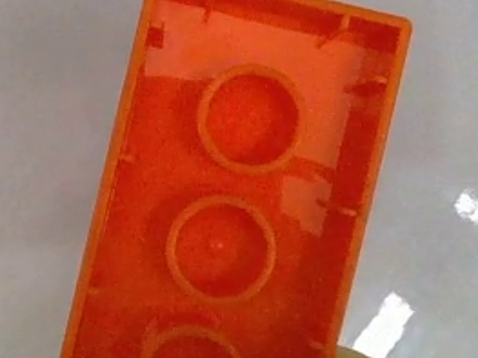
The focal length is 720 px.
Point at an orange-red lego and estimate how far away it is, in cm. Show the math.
Position in the image: (260, 88)
Endpoints: (93, 222), (349, 282)
Size in pixels = √((349 − 93)² + (282 − 222)²) = 263 px
True size ≈ 3.1 cm
Distance from the camera = focal length × true size ÷ size in pixels = 720 × 3.1 ÷ 263 = 8.5 cm
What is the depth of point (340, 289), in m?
0.08
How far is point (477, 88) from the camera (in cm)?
14.1
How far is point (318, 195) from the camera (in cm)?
8.8
